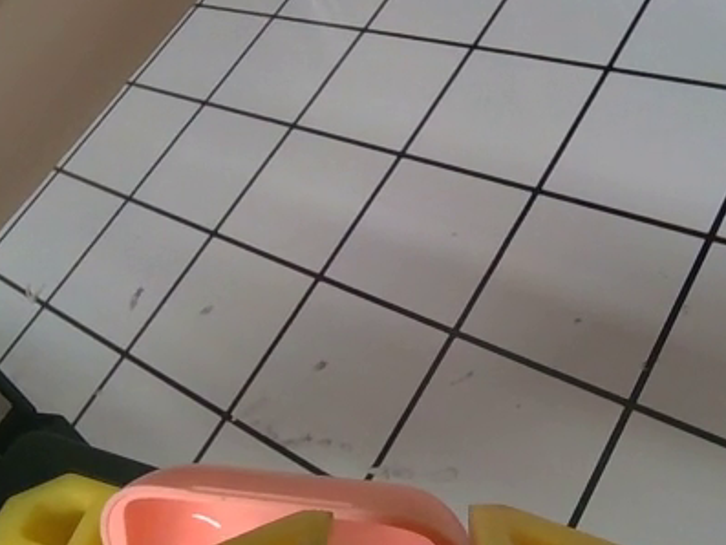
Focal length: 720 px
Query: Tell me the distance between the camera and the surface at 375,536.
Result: roughly 0.095 meters
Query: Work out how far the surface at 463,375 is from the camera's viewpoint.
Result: roughly 0.377 meters
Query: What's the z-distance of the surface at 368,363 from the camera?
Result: roughly 0.403 meters
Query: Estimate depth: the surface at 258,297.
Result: roughly 0.459 meters
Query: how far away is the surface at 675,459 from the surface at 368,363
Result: roughly 0.165 meters
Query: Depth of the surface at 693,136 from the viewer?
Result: roughly 0.401 meters
